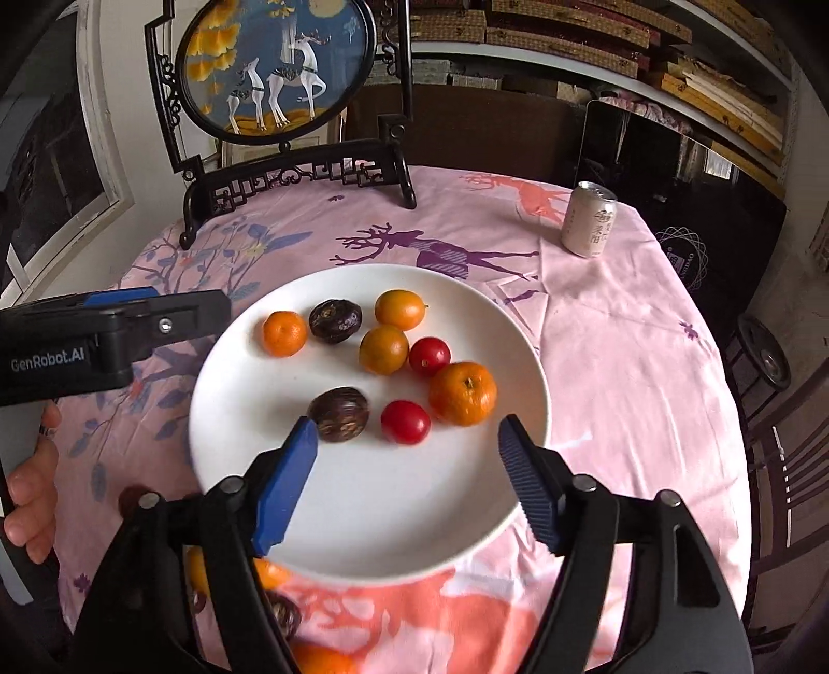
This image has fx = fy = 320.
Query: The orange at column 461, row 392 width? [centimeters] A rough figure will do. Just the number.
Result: 4
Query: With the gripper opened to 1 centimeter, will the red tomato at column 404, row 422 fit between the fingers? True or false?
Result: False.
